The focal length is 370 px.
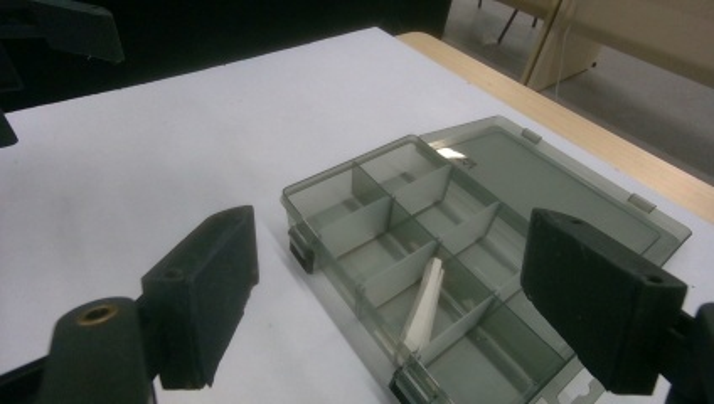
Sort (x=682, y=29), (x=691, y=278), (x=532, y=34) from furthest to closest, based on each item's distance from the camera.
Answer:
(x=532, y=34)
(x=682, y=29)
(x=691, y=278)

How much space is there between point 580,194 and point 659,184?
0.413 feet

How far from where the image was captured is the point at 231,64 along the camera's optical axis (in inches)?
18.47

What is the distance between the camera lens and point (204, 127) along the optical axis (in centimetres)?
37.7

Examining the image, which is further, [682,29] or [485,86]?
[682,29]

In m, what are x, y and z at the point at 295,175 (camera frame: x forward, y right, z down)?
(0.337, -0.056, -0.024)

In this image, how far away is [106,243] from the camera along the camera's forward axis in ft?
0.90

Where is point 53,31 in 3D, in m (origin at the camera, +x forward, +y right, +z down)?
(0.186, -0.155, -0.087)

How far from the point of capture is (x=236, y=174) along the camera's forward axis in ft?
1.09

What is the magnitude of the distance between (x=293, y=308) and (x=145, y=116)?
0.28 meters

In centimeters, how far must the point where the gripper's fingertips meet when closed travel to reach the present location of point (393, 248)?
17.4

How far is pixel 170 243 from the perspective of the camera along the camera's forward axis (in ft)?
0.91

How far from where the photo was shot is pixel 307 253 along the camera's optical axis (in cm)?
24.6

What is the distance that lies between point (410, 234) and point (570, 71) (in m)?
1.98

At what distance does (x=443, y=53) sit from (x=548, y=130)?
23.5cm

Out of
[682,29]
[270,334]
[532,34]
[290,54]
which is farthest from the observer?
[532,34]

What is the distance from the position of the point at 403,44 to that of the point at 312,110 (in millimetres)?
215

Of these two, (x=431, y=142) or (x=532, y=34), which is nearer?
(x=431, y=142)

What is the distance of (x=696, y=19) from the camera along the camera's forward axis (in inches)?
45.84

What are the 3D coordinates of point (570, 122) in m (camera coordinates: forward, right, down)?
(0.455, 0.267, -0.100)

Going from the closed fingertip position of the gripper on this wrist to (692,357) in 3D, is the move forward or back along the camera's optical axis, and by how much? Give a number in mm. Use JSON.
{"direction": "back", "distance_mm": 54}

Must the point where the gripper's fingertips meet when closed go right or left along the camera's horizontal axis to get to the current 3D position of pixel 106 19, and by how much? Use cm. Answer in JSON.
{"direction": "left", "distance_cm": 13.3}

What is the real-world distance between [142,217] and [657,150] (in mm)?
1862

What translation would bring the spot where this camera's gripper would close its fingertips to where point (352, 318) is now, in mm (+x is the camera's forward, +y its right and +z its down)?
(130, -11, 71)

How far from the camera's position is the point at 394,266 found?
22.4cm

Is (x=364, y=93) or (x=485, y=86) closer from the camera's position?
(x=364, y=93)

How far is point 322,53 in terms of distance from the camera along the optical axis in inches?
19.82
